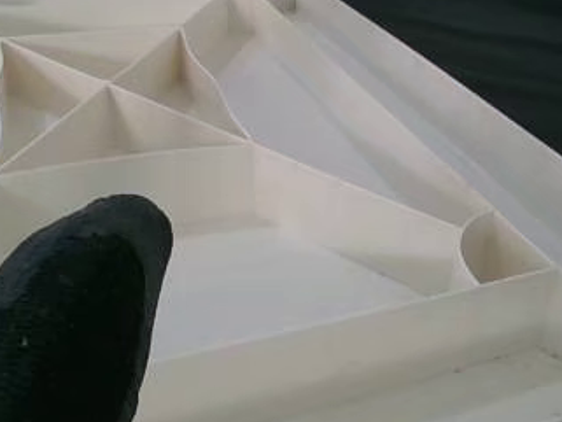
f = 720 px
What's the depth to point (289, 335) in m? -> The depth is 0.201 metres.
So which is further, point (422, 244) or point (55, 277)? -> Point (422, 244).
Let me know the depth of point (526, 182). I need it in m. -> Roughly 0.315 metres.
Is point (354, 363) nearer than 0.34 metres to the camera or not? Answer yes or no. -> Yes.
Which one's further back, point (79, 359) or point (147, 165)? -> Farther: point (147, 165)
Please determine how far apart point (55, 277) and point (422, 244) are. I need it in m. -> Estimated: 0.187 metres.
